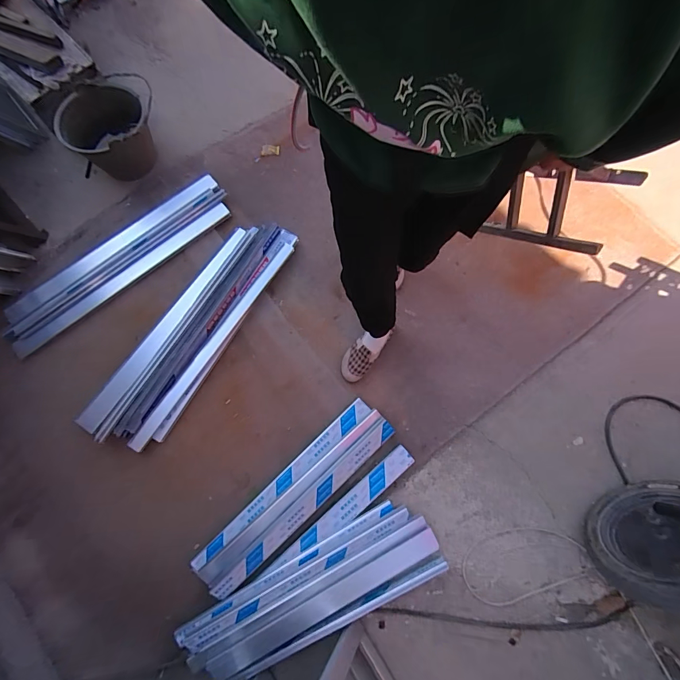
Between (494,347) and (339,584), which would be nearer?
(339,584)

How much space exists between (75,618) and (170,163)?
60.66 inches

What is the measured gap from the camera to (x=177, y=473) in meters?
1.180

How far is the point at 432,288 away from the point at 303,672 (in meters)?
1.222

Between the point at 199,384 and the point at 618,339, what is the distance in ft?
4.860

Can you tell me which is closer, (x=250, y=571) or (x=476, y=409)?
(x=250, y=571)

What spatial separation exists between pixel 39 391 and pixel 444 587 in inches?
56.88

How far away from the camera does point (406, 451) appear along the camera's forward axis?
3.826 feet

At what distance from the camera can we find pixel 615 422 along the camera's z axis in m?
1.232

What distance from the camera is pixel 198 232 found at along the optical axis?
4.555 ft

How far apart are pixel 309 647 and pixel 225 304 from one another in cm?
105.9

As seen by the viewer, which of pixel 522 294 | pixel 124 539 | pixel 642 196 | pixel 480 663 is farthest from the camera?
pixel 642 196

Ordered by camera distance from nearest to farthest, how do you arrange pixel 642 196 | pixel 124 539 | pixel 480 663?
pixel 480 663 → pixel 124 539 → pixel 642 196

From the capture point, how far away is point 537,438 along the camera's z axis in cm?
120.0

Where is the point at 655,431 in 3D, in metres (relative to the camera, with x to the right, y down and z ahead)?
(1.035, 0.301, 1.218)

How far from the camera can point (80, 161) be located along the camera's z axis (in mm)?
1449

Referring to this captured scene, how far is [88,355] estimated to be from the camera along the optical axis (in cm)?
124.9

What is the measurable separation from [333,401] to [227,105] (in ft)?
4.263

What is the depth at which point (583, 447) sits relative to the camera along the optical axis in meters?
1.200

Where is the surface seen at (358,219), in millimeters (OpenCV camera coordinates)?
(36, -230, 708)

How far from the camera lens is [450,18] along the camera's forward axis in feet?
0.608

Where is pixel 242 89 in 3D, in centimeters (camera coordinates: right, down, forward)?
(-40.4, -103.7, 153.8)

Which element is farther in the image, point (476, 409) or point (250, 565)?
point (476, 409)
